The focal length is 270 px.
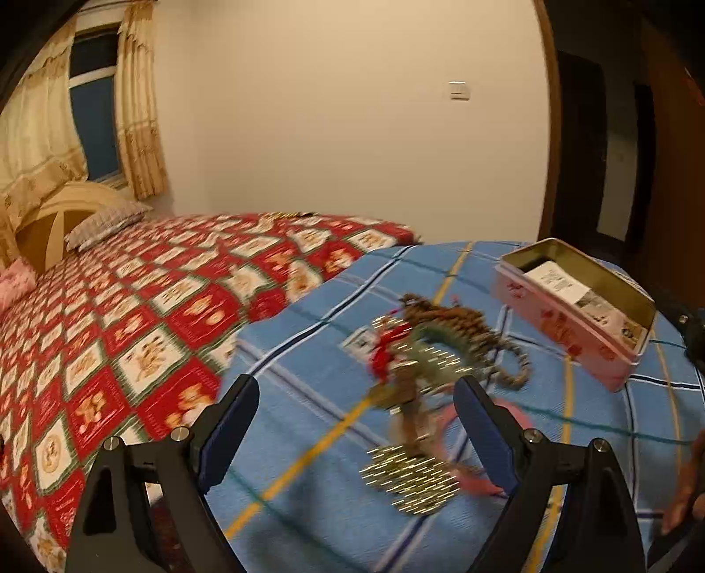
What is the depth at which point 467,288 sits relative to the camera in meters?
0.31

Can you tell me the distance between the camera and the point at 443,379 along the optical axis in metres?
0.19

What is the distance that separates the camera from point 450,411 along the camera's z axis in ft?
0.59

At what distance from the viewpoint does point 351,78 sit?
1.06m

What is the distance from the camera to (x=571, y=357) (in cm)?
20.5

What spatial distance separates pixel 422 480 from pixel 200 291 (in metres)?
0.35

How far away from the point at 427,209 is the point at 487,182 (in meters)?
0.36

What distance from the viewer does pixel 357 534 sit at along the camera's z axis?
107mm

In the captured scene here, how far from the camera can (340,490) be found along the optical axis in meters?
0.13

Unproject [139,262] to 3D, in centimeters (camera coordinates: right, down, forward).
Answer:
(-58.0, -11.3, 54.8)

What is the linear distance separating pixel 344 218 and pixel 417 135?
89.9 centimetres

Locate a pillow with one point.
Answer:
[106,223]

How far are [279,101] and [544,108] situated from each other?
146.8 cm

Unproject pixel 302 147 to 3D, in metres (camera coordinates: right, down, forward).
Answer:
(-0.318, -0.939, 1.416)

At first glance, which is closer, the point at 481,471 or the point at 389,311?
the point at 481,471

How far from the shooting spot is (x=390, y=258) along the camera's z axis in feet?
1.20

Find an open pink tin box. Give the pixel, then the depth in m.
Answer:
[573,312], 0.196 m

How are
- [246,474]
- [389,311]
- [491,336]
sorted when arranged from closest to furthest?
[246,474] < [491,336] < [389,311]

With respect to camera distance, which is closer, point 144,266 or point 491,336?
point 491,336

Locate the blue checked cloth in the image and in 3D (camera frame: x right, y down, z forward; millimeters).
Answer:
(309, 362), at (-37, 46, 211)

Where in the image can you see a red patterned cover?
(110, 326)
